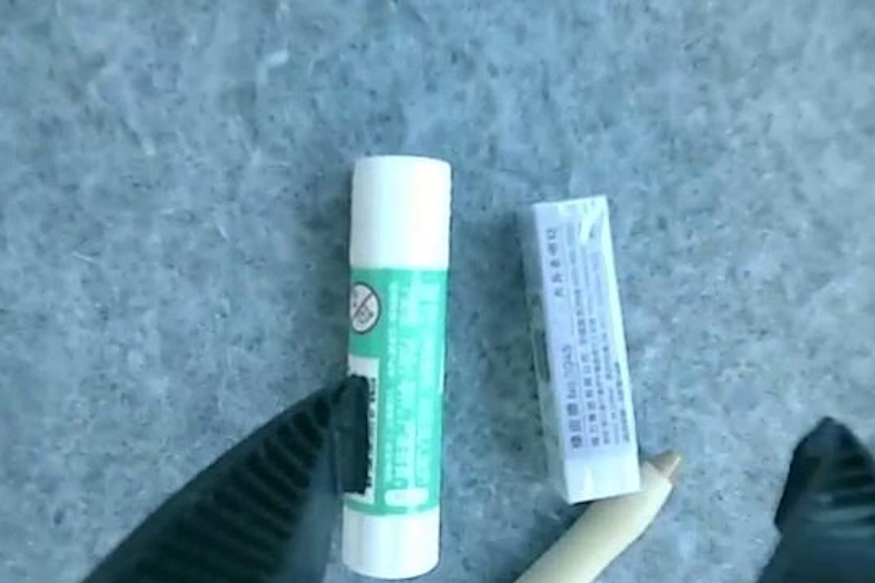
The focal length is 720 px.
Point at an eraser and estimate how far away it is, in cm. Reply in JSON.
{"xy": [584, 345], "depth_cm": 14.3}
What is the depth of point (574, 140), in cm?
15.9
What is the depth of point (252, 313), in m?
0.155
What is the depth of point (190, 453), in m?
0.155
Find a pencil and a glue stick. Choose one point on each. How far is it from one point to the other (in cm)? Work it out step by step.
Pencil: pixel (580, 556), depth ≈ 15.1 cm
Glue stick: pixel (398, 405), depth ≈ 13.9 cm
Difference in the image plane ≈ 5.0 cm
Depth difference = 15.1 - 13.9 = 1.2 cm
Straight-line distance = √(difference in the image plane² + depth difference²) = √(5.0² + 1.2²) = 5.1 cm
